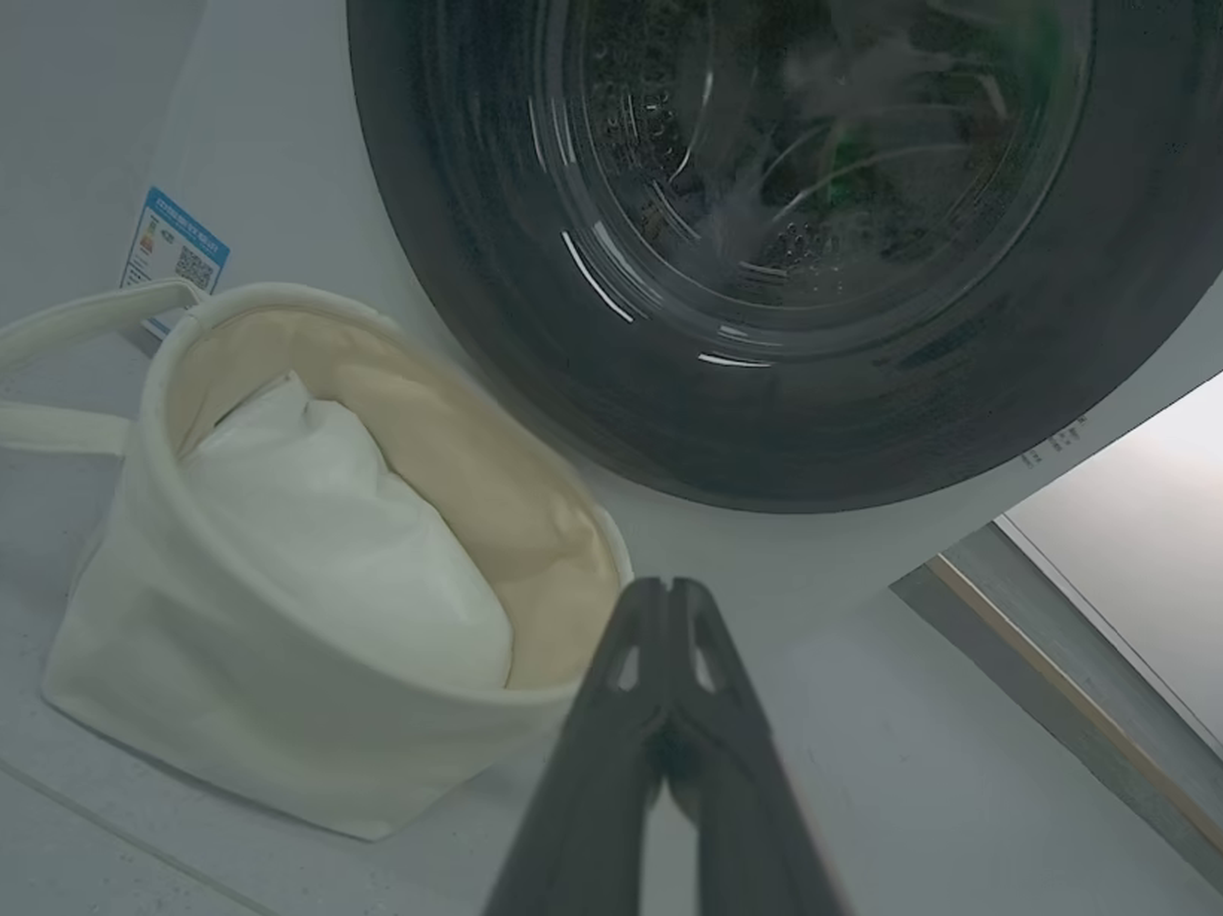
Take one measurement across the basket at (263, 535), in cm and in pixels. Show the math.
Actual size ≈ 30.9 cm
Endpoints: (157, 760), (371, 311)
Size in the image = √((371 − 157)² + (760 − 311)²) = 497 px
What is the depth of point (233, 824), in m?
0.452
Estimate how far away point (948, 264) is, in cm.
43.6
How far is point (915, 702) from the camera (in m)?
1.109
